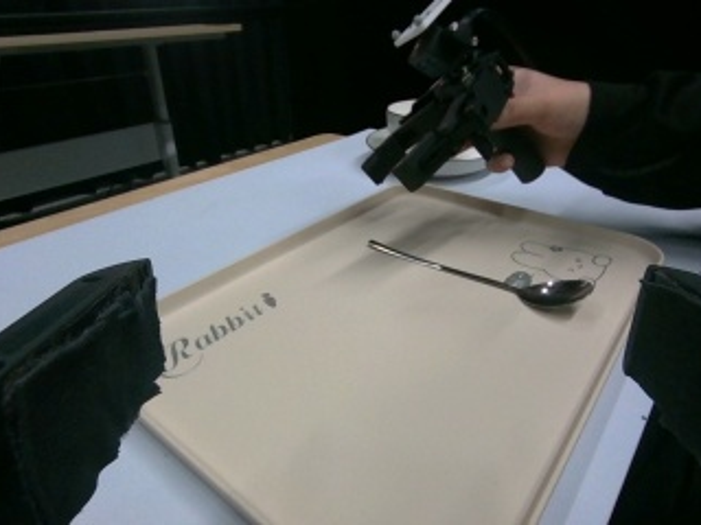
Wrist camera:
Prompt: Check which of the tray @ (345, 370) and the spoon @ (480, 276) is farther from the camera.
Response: spoon

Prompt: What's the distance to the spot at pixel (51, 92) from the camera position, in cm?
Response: 173.4

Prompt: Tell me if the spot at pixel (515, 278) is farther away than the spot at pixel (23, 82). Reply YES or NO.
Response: NO.

